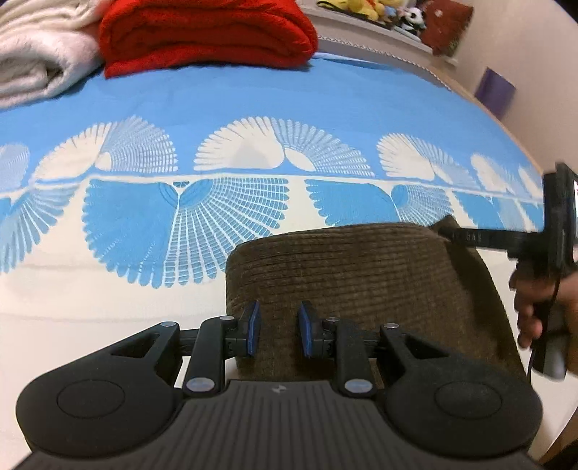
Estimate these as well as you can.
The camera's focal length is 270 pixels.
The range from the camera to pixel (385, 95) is 617 mm.
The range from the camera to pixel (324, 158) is 389 mm.
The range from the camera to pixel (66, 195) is 269 mm.
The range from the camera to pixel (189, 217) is 287 mm.
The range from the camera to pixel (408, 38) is 923 mm.
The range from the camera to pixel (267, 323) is 162 mm.
